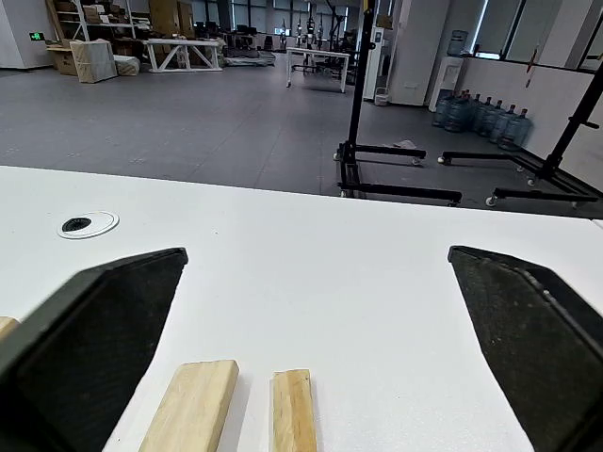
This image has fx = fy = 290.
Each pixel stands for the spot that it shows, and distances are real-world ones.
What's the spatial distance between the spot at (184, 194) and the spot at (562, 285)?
43.3cm.
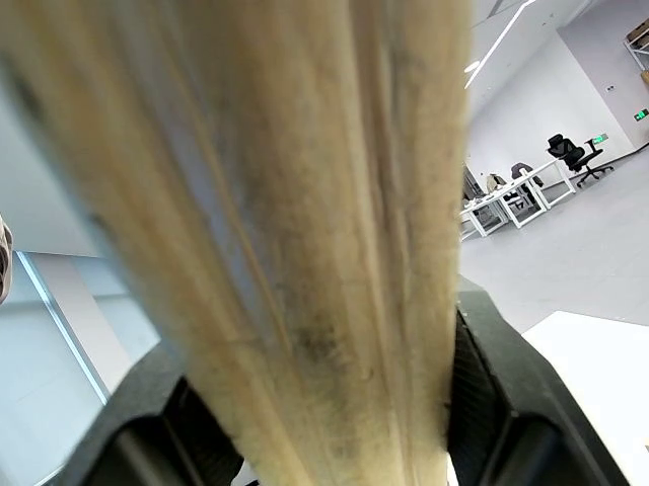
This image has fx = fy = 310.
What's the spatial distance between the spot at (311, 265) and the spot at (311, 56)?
2.7cm.
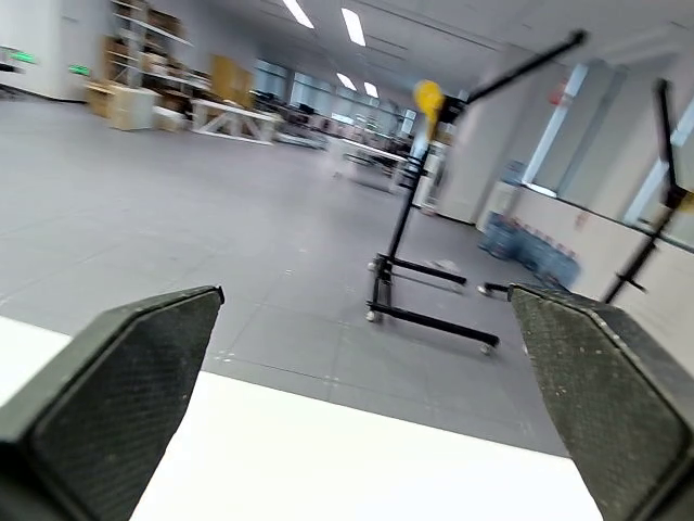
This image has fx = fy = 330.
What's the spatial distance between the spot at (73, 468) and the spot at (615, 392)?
9.8cm.
